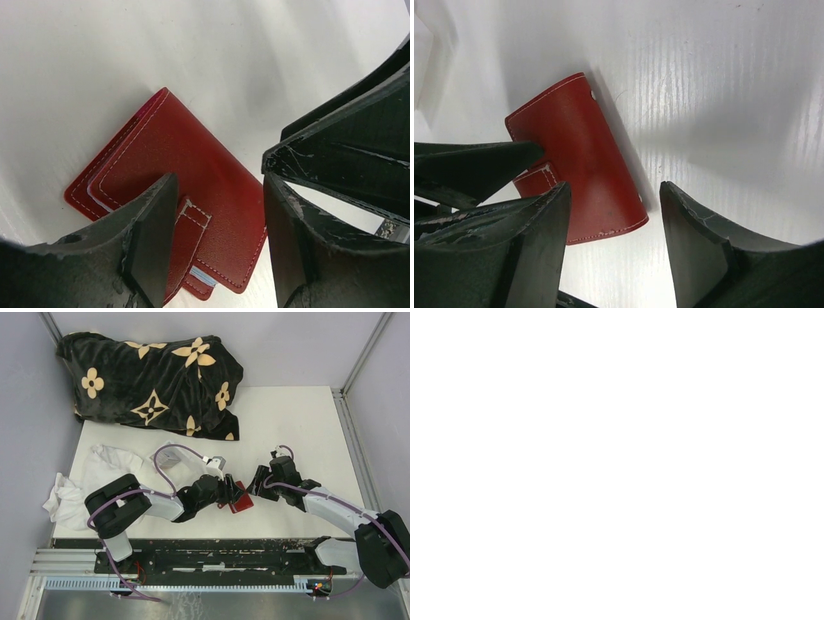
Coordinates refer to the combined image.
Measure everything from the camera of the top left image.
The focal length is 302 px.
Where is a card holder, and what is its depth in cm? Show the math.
Pixel: (181, 161)
Opposite edges: (111, 140), (249, 281)
Apparent size = √((249 − 111)² + (281 − 140)²) = 197 px
Actual size ≈ 11.1 cm
Distance = focal length × actual size / apparent size = 302 × 11.1 / 197 = 17.0 cm
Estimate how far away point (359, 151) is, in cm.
13.2
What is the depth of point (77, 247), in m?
0.063
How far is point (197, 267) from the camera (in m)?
0.155
